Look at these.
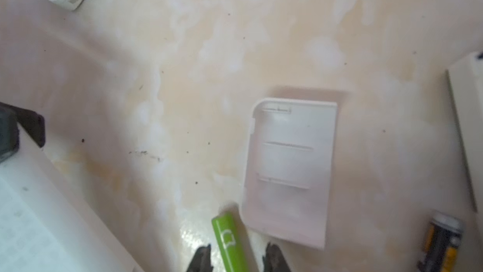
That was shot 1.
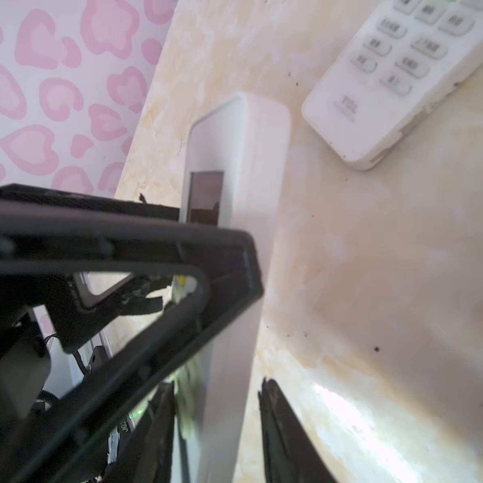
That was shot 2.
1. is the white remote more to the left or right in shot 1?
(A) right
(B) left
(B) left
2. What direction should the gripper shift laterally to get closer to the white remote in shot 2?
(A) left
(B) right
(B) right
